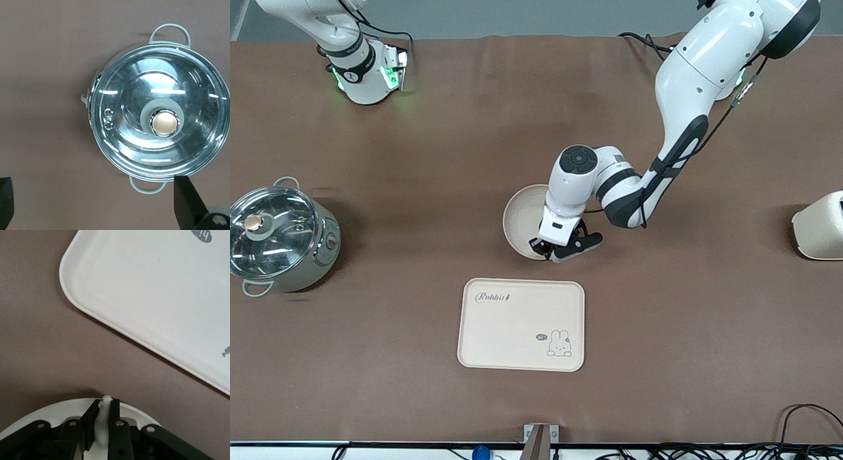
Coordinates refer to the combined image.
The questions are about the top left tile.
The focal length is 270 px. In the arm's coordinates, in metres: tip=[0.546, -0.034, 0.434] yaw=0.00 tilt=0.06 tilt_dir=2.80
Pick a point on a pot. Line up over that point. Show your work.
Pot: pixel (159, 113)
Where the gripper would land: (115, 94)
Gap right in the picture ≈ 0.072 m
Gap up in the picture ≈ -0.014 m
Picture right, in the arm's axes = (cos(yaw), sin(yaw)) = (cos(0.00), sin(0.00)) = (1.000, 0.000)
Picture up, in the arm's axes = (-sin(yaw), cos(yaw)) = (0.000, 1.000)
Move = gap right × picture right + gap up × picture up = 0.072 × (1.000, 0.000) + (-0.014) × (0.000, 1.000) = (0.072, -0.014) m
New position = tip + move = (0.546, -0.034) + (0.072, -0.014) = (0.618, -0.048) m
Distance to move = √(0.072² + (-0.014)²) = 0.073 m
Lined up to begin with (within 0.02 m)? 0.073 ≥ 0.02, so no
